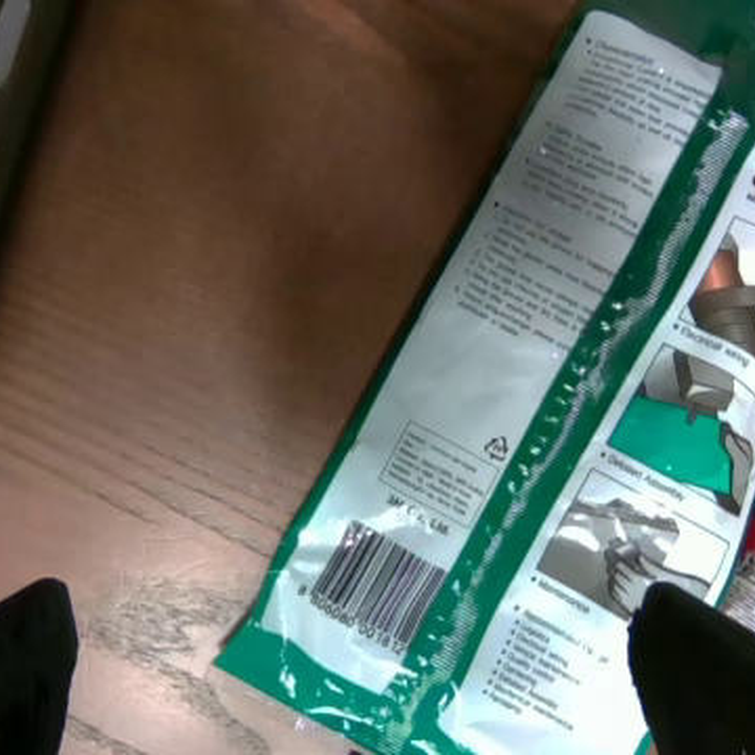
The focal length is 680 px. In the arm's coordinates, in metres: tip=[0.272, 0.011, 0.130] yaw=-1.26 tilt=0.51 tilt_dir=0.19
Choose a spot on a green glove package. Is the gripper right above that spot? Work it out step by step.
Green glove package: at (732, 147)
Where the gripper would land: (313, 505)
Gap right in the image ≈ 0.136 m
Gap up in the image ≈ 0.119 m
Image right, in the arm's axes = (cos(yaw), sin(yaw)) = (cos(-1.26), sin(-1.26)) = (0.306, -0.952)
Image up, in the arm's axes = (-sin(yaw), cos(yaw)) = (0.952, 0.306)
Move = gap right * image right + gap up * image up = 0.136 * (0.306, -0.952) + 0.119 * (0.952, 0.306) = (0.155, -0.093) m
Goal = tip + move = (0.272, 0.011) + (0.155, -0.093) = (0.427, -0.082) m
Length of the move = sqrt(0.155^2 + (-0.093)^2) = 0.181 m
Lined up (within 0.02 m)? 0.181 >= 0.02, so no
